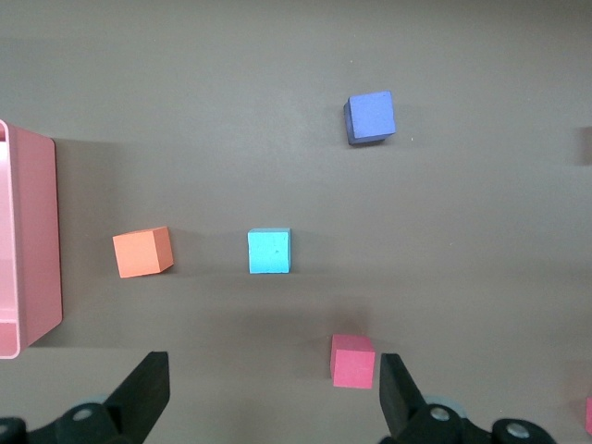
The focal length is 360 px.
* **lateral move to align with the blue block at (368,113):** right by 10.7 centimetres
* **the blue block at (368,113) distance along gripper axis:** 35.5 centimetres
* **up/down move to align with the blue block at (368,113) (tool frame):** up by 19.0 centimetres
